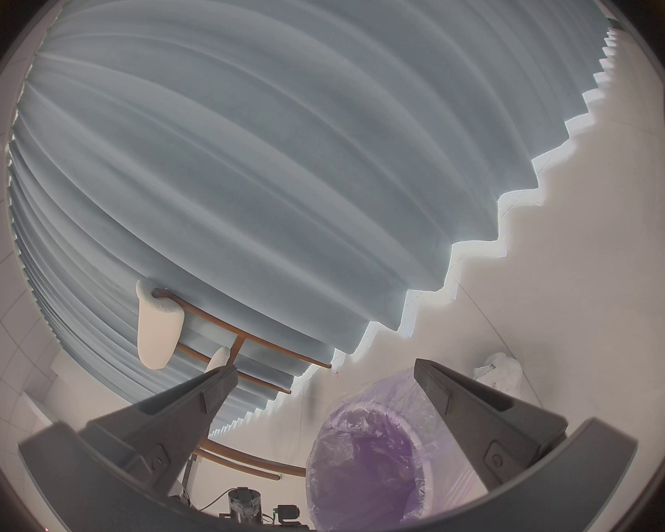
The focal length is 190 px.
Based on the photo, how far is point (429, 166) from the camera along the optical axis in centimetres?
33.6

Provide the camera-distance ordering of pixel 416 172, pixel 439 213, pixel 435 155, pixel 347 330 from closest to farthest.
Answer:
pixel 435 155 < pixel 416 172 < pixel 439 213 < pixel 347 330

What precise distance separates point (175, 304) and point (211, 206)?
0.385 meters

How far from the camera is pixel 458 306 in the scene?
1.430 ft

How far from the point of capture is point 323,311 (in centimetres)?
60.9

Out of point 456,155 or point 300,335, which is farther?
point 300,335

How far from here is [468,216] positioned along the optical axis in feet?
1.288

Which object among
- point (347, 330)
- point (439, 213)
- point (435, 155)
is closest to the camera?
point (435, 155)

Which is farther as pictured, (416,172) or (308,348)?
(308,348)

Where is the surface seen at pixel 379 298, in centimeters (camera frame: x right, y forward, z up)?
(13.1, 53.0, -8.9)

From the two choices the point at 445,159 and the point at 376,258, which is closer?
the point at 445,159

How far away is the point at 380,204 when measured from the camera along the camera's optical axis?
0.401 m

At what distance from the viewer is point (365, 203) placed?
0.383m

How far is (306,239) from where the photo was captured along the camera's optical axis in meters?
0.458

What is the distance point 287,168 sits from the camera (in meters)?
0.323

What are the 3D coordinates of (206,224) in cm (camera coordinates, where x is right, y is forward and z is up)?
(-34.3, 46.5, 11.7)

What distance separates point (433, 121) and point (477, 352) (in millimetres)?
494

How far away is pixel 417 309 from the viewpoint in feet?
1.824

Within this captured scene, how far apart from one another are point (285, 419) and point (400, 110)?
1192 mm

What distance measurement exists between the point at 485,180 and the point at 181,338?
1.222 meters

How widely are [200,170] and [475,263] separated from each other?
2.353 feet

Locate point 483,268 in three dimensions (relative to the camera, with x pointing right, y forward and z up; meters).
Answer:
(0.384, 0.417, -0.003)

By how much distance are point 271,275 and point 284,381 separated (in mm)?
619
